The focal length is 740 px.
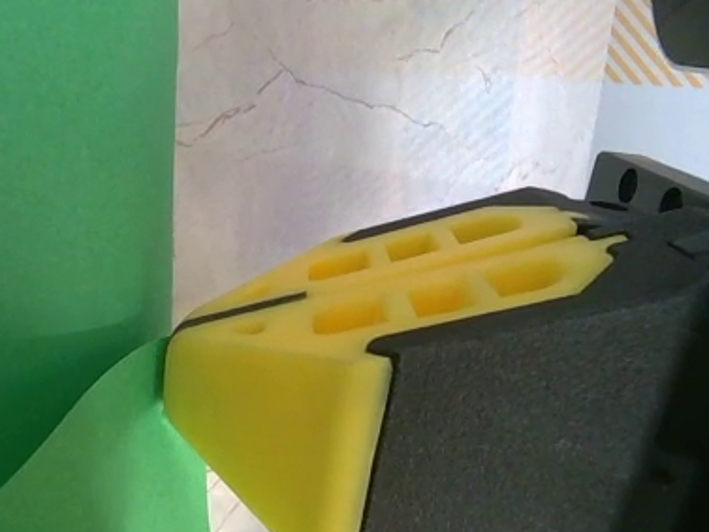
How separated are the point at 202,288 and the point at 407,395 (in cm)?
5.9

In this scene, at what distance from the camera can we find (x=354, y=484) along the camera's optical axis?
0.092 metres

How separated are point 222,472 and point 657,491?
2.32 inches

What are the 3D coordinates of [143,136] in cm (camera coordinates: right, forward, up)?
(-3.3, 11.3, 2.0)

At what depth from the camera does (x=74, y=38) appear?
0.320 feet

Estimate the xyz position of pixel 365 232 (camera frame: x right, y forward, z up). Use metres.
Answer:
(0.002, 0.137, 0.006)

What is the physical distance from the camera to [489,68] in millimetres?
278

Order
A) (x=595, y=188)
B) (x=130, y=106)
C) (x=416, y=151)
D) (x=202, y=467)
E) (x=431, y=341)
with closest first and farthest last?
1. (x=431, y=341)
2. (x=130, y=106)
3. (x=202, y=467)
4. (x=595, y=188)
5. (x=416, y=151)

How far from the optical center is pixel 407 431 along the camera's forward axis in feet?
0.296

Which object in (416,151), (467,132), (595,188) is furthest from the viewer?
(467,132)

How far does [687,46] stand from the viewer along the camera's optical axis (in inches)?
5.07

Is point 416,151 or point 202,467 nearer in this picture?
point 202,467

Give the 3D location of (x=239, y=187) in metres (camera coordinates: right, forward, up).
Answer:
(-0.022, 0.141, 0.015)

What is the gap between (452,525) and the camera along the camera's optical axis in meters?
0.095

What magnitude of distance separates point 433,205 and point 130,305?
14.7 centimetres

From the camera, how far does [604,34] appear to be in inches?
18.87

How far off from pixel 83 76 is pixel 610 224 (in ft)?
0.256

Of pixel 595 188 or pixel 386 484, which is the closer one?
pixel 386 484

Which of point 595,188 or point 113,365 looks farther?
point 595,188

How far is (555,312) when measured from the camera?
9.0 cm

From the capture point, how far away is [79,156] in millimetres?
102

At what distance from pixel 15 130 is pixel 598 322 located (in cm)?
7.5

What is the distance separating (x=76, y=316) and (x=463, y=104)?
0.180 metres
